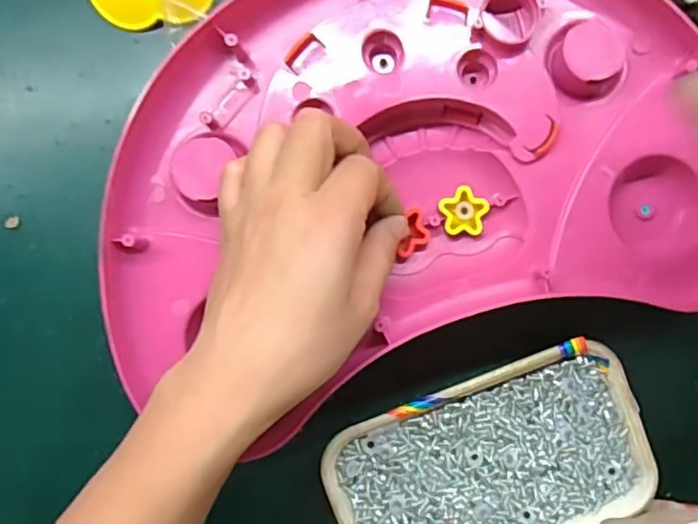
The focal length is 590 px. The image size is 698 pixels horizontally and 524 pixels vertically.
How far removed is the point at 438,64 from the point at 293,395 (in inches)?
7.23

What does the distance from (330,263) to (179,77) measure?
13.5 cm

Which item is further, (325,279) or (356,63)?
(356,63)

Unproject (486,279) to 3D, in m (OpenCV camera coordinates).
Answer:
(0.074, 0.010, 0.312)

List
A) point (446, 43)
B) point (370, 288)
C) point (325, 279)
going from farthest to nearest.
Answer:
point (446, 43) → point (370, 288) → point (325, 279)

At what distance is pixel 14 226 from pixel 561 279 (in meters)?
0.30

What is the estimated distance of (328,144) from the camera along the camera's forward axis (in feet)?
0.92

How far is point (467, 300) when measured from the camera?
0.31 m

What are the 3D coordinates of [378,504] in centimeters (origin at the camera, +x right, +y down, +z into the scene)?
(1.8, 13.8, 33.1)

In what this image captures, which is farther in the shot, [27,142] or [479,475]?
[27,142]

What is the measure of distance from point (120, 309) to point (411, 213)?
156mm

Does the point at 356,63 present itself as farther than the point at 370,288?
Yes

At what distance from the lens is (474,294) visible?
310mm

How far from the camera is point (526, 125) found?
0.31 metres

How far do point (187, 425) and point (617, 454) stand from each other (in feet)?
0.77

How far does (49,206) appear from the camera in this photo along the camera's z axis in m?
0.36

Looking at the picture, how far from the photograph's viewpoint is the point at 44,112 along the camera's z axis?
1.174 ft

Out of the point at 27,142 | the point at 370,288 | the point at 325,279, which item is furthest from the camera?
the point at 27,142

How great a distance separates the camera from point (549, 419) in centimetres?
32.7

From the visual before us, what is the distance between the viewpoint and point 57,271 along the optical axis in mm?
360

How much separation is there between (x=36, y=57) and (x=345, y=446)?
277 mm

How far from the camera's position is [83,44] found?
1.174 ft

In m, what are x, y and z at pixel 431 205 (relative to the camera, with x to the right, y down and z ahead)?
(0.047, -0.031, 0.328)
